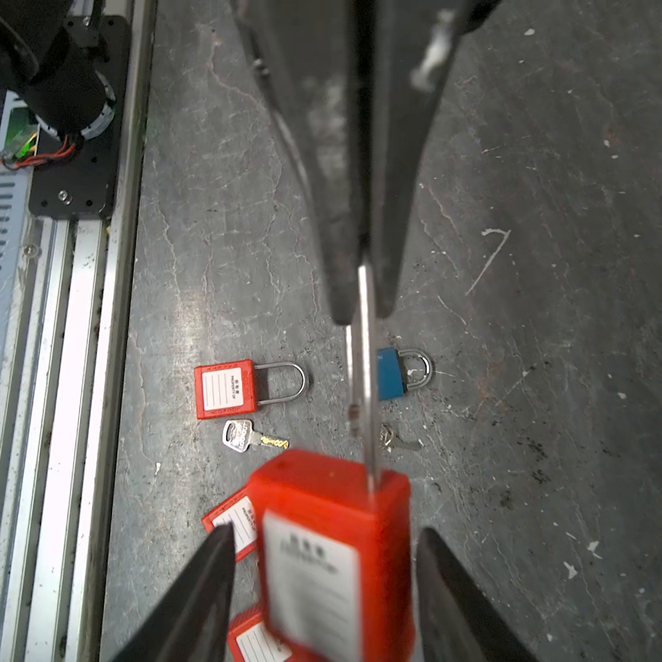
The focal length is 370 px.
### Which half of the picture (right or left) would you mask so that the red padlock near column 224, row 382 disappears?
left

### With zero at the image's left edge, would a horizontal ruler reading at the blue padlock near column 394, row 384 exceed one at the silver key near column 239, row 435?
yes

### Moving the red padlock near column 224, row 382 only sideways to close the gap with the blue padlock near column 394, row 384, does it go right or left?
right

